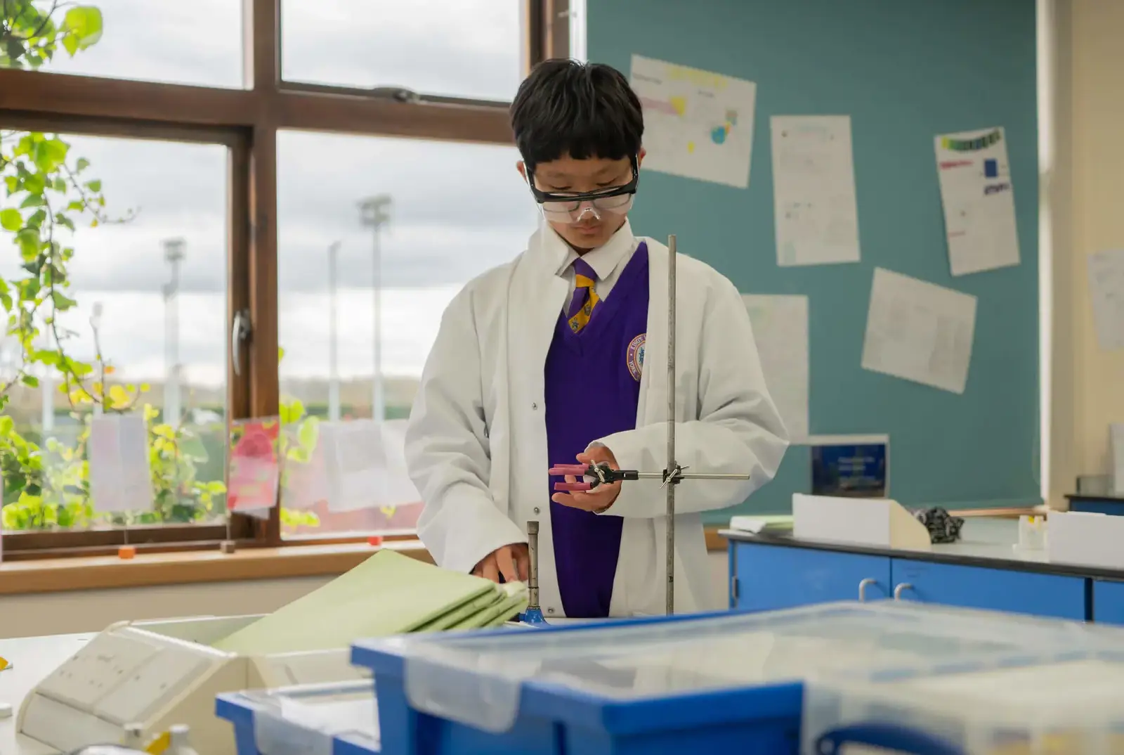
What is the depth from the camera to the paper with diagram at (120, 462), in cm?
292.0
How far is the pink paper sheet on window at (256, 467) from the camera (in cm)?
302.3
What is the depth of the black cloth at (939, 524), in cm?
269.3
